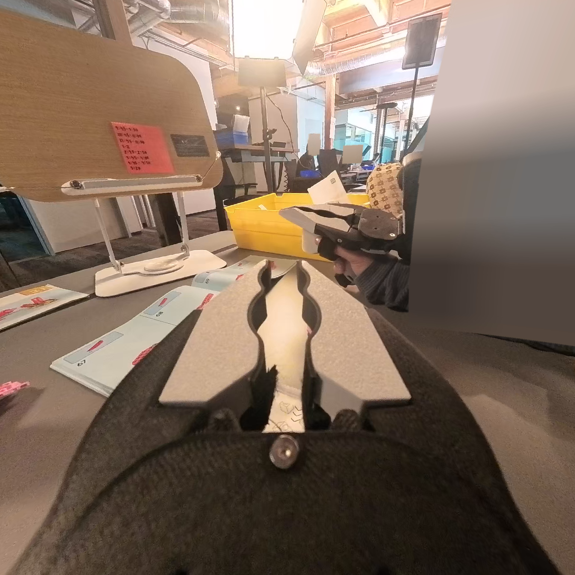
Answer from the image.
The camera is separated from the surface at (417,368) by 7 cm.
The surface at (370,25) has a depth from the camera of 462 cm.
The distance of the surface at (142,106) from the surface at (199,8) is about 407 cm.
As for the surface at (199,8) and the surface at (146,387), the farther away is the surface at (199,8).
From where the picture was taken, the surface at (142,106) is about 42 cm away.
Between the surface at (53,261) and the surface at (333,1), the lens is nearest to the surface at (53,261).
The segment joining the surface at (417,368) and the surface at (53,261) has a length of 391 cm.
